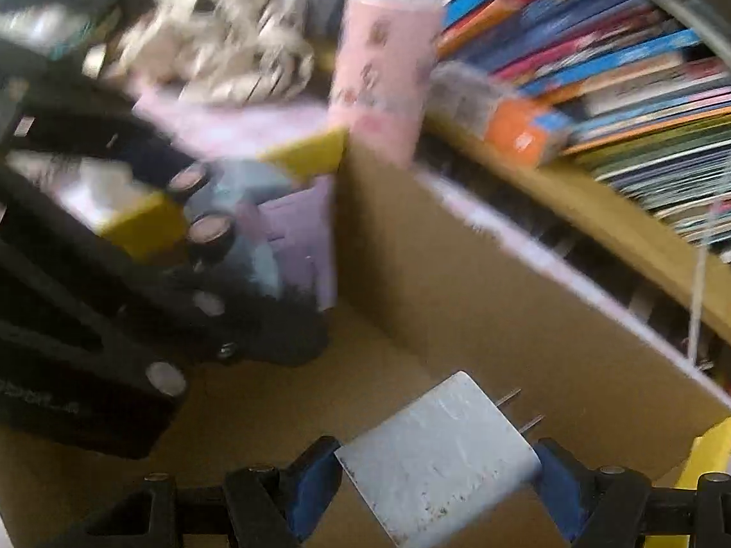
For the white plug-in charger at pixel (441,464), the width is 4.6 cm.
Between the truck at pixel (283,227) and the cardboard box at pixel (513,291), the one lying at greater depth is the cardboard box.
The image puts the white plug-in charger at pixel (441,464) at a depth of 12.7 cm.
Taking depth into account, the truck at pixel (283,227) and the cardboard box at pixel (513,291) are 11.7 cm apart.
